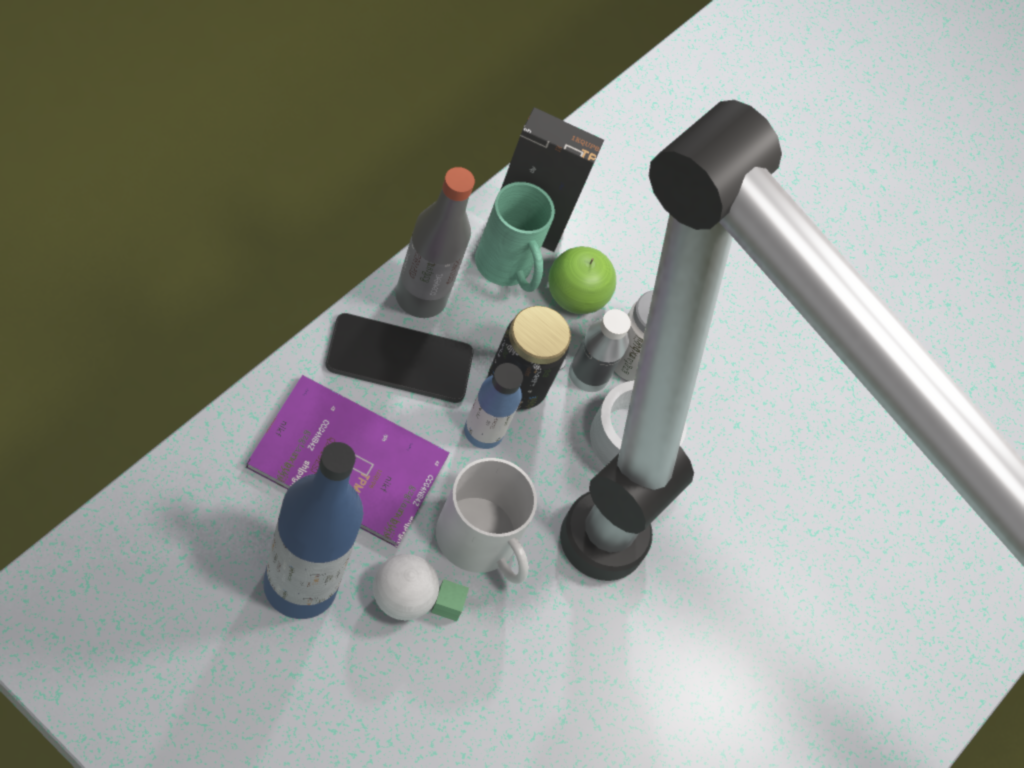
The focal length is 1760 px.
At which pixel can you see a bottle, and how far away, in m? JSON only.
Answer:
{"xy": [494, 407], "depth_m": 1.832}

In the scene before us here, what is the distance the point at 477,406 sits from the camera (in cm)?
185.6

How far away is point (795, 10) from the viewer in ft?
7.596

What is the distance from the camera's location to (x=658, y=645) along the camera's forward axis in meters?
1.847

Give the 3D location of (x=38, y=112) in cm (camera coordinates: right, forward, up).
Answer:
(-82.3, 306.2, 47.2)

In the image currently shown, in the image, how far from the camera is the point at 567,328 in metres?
1.865

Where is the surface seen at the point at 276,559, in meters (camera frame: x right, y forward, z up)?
(-0.226, 1.691, -0.168)

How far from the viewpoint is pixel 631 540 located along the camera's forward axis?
6.016ft

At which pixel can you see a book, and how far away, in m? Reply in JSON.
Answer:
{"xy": [378, 447], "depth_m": 1.872}

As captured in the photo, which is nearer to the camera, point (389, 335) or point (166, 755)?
point (166, 755)

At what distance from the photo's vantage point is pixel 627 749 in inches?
70.31

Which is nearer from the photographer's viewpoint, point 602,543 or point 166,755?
point 166,755

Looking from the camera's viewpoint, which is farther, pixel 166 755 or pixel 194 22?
pixel 194 22

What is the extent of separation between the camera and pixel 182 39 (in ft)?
10.503

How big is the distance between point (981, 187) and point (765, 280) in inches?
13.82

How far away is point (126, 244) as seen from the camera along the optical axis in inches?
117.20

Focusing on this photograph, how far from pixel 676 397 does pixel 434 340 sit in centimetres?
43.1

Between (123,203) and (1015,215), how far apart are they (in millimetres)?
1523

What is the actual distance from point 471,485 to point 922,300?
64.8 centimetres
